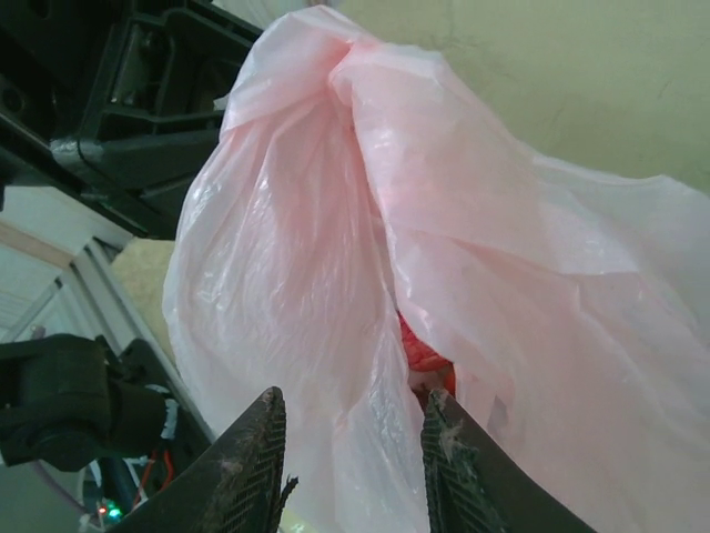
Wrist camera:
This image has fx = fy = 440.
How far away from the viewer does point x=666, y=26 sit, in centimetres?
37.0
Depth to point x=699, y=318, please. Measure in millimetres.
262
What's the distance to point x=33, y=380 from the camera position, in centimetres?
30.3
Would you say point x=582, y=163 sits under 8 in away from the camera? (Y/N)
N
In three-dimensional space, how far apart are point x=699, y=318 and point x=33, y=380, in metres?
0.438
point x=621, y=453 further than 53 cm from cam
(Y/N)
N
